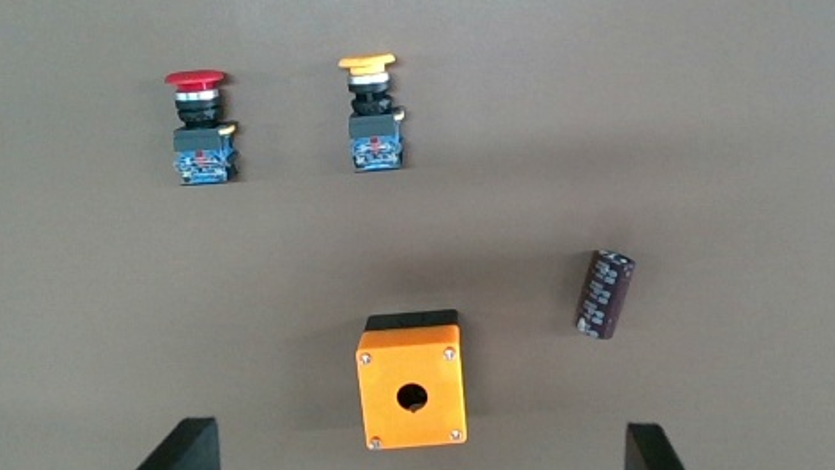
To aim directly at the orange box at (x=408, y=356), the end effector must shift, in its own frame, down.
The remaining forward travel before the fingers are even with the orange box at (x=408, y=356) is 0.309 m.
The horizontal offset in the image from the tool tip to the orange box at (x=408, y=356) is 0.032 m to the left.
